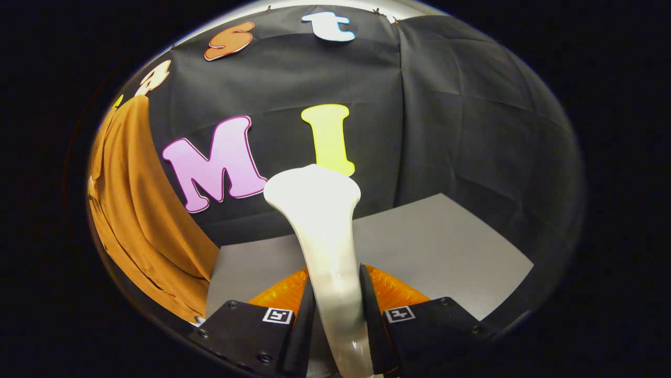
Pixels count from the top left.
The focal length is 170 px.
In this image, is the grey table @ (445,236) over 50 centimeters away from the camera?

No

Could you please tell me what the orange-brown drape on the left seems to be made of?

It seems to be made of fabric.

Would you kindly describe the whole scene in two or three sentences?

A gripper with black and orange fingers holds a smooth, pale object with a wide, rounded end above a grey surface. Behind it hangs dark material decorated with colourful letters, including a pink M and a yellow I. Orange-brown fabric drapes down on the left side.

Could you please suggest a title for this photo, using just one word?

Gripping

